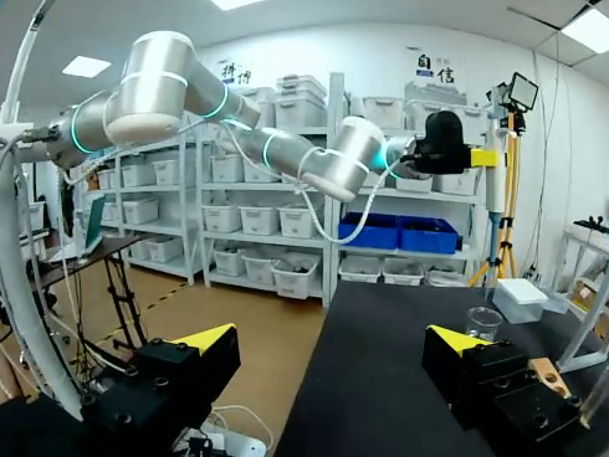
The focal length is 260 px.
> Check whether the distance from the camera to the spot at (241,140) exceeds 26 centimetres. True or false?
true
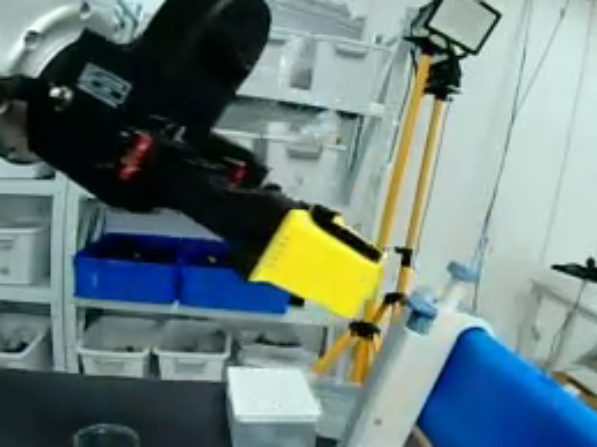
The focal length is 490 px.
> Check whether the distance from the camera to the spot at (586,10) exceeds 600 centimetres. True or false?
false
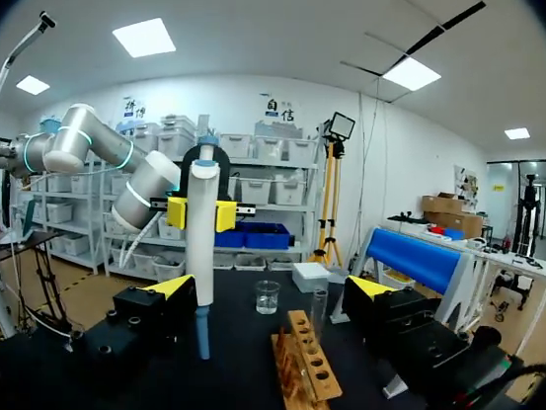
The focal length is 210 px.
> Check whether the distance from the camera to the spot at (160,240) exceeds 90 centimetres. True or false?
true
